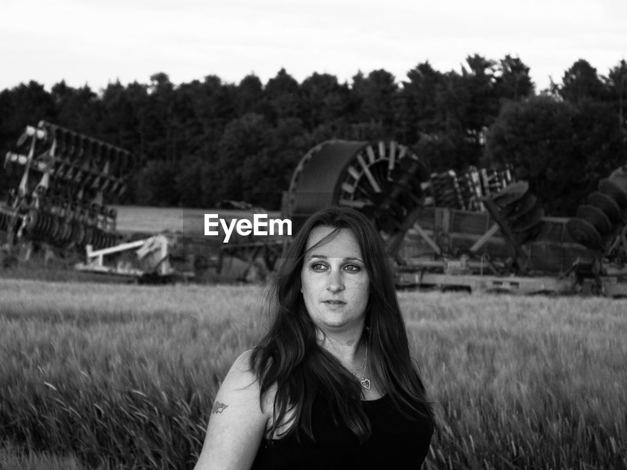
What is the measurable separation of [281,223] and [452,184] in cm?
3268

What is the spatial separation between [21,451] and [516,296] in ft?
37.9

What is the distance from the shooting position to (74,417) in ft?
20.8

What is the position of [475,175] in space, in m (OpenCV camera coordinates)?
(5.66, -2.08, 36.62)

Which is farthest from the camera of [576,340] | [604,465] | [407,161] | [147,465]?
[407,161]

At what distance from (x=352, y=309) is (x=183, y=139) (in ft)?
218

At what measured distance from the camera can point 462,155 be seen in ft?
178

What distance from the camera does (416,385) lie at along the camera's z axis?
9.49ft

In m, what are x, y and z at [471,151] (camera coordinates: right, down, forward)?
(8.41, -4.44, 55.69)

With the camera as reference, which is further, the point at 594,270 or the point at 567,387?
the point at 594,270

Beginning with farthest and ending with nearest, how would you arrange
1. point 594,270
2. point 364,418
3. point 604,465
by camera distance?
point 594,270
point 604,465
point 364,418

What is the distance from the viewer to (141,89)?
7169 cm

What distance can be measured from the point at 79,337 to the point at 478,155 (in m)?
49.4

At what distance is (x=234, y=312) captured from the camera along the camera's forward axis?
11.0m

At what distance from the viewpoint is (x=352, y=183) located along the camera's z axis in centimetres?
2484

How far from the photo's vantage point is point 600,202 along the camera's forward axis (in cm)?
2101

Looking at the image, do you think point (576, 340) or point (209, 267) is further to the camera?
point (209, 267)

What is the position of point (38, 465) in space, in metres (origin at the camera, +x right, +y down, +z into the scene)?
(-1.40, 1.17, 5.33)

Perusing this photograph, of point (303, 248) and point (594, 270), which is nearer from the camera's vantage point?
point (303, 248)

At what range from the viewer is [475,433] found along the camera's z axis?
5087 mm

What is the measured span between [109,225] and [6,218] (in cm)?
322

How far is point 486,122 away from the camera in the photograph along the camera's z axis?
57460 millimetres

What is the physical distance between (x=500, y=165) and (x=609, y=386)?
4124 centimetres
